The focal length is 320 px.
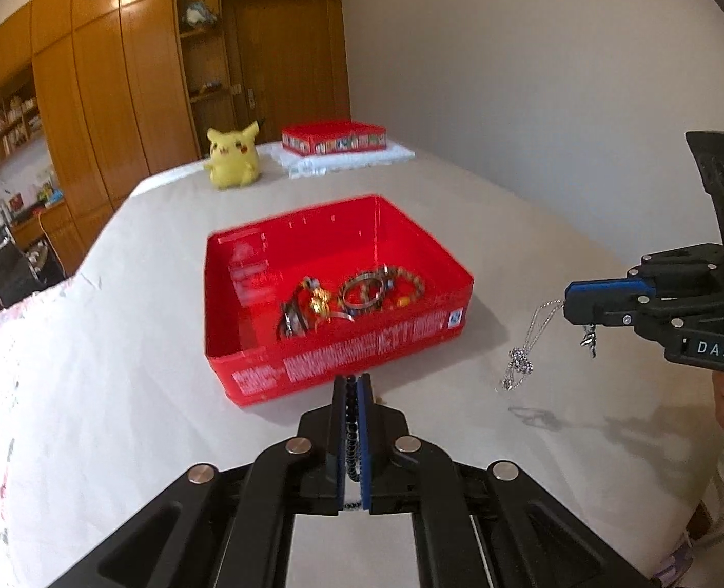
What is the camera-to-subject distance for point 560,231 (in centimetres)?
49.4

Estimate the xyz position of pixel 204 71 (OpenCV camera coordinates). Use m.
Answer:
(-1.104, -1.606, 1.627)

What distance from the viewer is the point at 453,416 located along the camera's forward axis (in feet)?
0.803

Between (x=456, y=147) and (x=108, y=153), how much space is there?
2196 millimetres

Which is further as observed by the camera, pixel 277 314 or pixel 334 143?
pixel 334 143

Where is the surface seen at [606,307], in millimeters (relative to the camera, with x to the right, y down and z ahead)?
(131, 6, 132)

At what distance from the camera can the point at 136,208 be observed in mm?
703

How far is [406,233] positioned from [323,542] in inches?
13.57

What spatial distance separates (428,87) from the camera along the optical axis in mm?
1462

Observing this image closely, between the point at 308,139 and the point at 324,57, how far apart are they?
2.192 m

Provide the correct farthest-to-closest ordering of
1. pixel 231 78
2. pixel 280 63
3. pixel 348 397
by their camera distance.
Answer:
pixel 280 63
pixel 231 78
pixel 348 397

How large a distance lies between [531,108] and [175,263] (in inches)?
50.44

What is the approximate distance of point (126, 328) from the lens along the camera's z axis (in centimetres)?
33.8

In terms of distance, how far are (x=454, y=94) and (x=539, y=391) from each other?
1.547 meters

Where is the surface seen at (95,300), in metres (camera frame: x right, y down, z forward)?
(-0.444, 0.007, 0.388)

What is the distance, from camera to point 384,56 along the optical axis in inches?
66.95

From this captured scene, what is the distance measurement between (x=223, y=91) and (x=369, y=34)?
1.142 metres

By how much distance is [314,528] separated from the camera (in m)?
0.176

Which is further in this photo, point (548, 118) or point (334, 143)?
point (548, 118)

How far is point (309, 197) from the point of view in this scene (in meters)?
0.614

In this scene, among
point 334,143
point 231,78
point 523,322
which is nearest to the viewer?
point 523,322

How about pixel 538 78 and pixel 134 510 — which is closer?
pixel 134 510

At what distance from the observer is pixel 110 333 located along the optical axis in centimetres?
33.1
